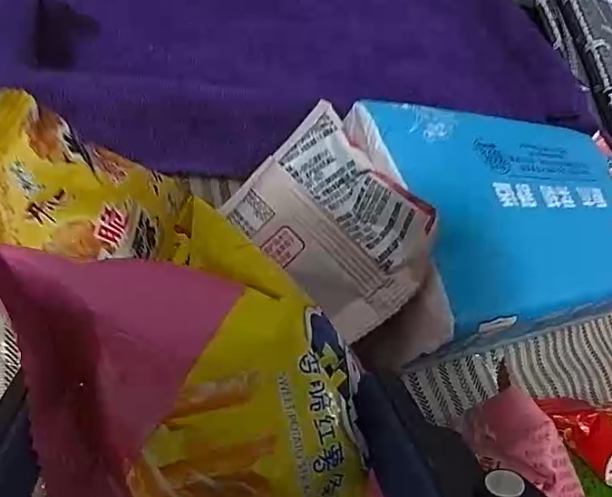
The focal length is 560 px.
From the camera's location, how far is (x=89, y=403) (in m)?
0.09

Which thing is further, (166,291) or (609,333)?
(609,333)

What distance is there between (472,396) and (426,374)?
0.03 m

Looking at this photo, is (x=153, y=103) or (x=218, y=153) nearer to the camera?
(x=153, y=103)

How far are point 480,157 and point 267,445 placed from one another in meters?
0.14

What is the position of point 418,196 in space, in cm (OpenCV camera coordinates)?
(3.5, -1.6, 17.0)

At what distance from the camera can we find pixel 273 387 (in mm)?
98

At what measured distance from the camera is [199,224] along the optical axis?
132 mm

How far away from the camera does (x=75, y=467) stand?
94 millimetres

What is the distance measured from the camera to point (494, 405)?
156mm

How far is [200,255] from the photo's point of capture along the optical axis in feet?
0.42

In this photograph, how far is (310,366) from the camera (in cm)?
10.4

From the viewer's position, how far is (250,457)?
93 millimetres

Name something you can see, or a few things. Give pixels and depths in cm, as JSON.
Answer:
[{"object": "grey-white printed packet", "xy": [335, 208], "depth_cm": 16.9}, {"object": "blue tissue pack", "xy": [507, 217], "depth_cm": 18.2}, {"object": "yellow-and-magenta chip bag", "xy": [217, 416], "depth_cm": 9.4}, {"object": "purple towel", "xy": [244, 18], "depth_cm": 26.6}]

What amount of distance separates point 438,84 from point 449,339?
0.20 metres

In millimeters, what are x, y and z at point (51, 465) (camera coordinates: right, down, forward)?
(-46, 42, 91)

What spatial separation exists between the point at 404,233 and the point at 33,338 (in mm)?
108

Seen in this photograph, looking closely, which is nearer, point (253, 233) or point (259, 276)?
point (259, 276)
